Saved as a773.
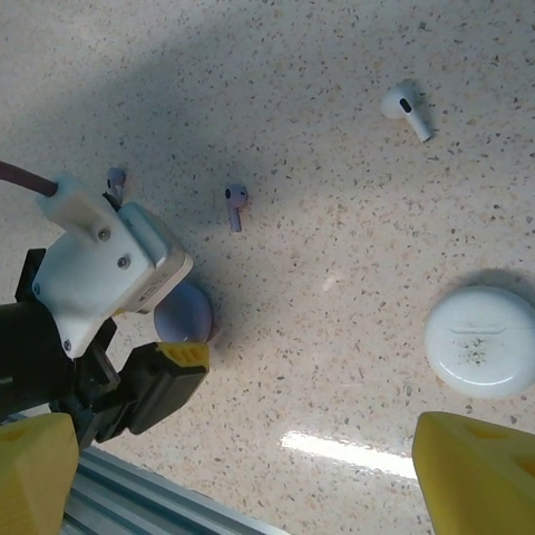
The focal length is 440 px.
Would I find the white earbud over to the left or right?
right
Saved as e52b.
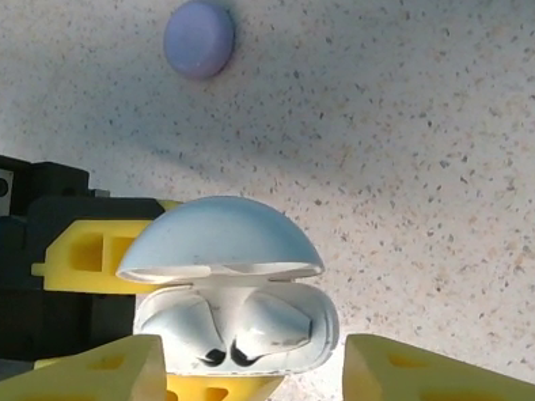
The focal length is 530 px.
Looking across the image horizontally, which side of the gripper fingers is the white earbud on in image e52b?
left
